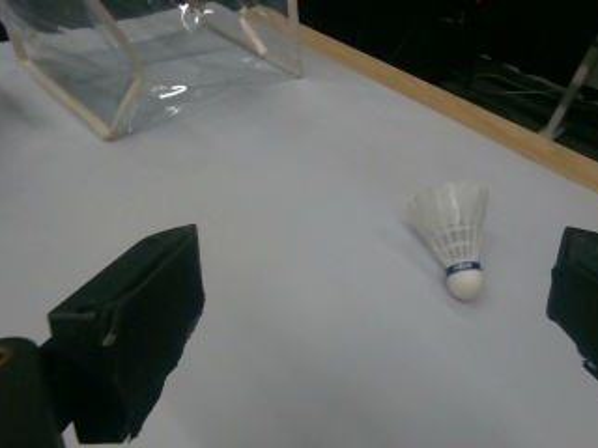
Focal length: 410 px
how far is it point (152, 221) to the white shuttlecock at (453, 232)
It comes to 9.0 in.

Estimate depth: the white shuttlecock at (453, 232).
Roughly 11.2 in from the viewpoint.

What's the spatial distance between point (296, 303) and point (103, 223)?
approx 6.5 in

